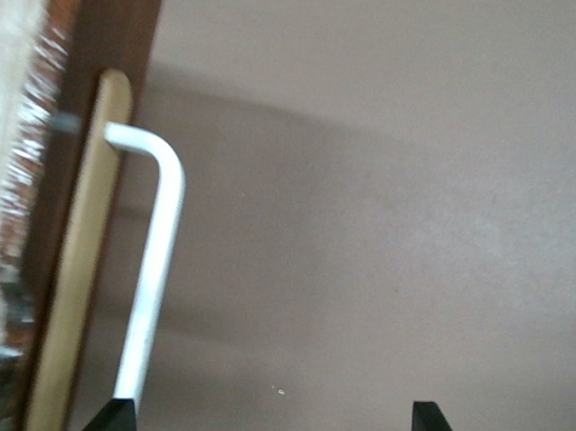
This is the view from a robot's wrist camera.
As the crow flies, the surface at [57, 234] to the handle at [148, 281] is 4 centimetres.
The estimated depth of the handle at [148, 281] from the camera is 18 centimetres.
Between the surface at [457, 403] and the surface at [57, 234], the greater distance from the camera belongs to the surface at [457, 403].
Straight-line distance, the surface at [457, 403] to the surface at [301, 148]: 21 centimetres.
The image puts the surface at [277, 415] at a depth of 32 centimetres.
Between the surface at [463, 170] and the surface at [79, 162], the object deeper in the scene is the surface at [463, 170].
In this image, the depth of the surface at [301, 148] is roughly 34 centimetres.
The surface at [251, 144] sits 34 centimetres from the camera.
